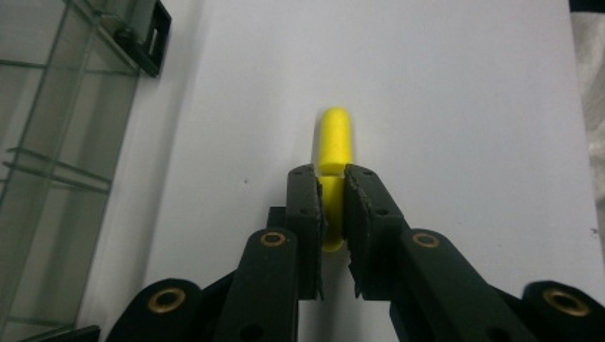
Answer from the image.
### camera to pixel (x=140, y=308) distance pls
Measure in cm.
around 5.2 centimeters

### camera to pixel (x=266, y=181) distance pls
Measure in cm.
around 11.9 centimeters

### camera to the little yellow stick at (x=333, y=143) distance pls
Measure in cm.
around 9.9 centimeters

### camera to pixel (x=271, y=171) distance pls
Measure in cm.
around 12.0 centimeters

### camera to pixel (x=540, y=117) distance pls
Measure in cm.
around 12.6 centimeters

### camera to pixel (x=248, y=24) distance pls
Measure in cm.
around 13.5 centimeters

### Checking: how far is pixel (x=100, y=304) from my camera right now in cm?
around 10.8 centimeters

